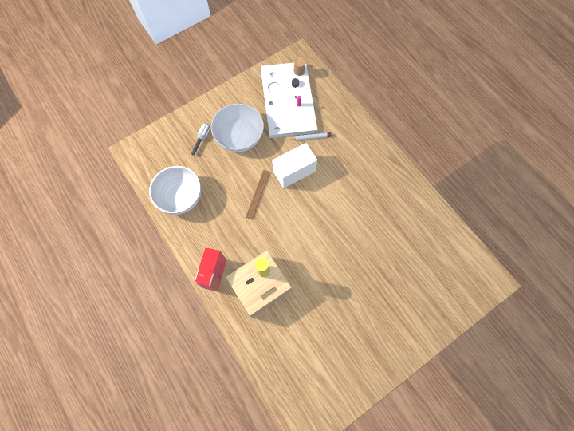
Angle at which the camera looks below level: 72°
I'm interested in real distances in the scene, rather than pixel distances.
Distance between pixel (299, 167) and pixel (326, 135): 13.1 centimetres
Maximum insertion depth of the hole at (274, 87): 0.3 centimetres
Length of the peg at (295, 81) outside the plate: 1.1 centimetres
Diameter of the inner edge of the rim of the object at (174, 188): 10.0 centimetres
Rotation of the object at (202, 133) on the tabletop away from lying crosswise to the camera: 70°
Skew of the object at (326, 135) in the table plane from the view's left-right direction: 6°
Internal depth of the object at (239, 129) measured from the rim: 3.4 centimetres
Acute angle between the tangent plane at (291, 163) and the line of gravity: 90°
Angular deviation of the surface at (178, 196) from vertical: 90°
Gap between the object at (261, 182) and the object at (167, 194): 10.4 centimetres
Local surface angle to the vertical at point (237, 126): 90°
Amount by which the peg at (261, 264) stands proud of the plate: 6.6 centimetres
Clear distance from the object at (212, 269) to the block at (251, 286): 1.8 centimetres
